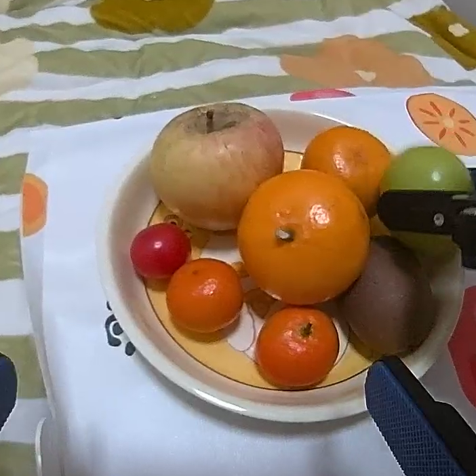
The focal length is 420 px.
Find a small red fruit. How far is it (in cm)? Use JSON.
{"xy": [160, 250], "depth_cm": 20.5}
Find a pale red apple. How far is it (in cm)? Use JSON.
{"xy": [216, 165], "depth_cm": 19.3}
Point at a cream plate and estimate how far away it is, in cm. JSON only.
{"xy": [121, 203], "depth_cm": 22.7}
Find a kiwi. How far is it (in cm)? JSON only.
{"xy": [389, 301], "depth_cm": 17.7}
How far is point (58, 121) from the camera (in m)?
0.609
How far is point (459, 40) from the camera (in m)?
0.715
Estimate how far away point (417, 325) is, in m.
0.174
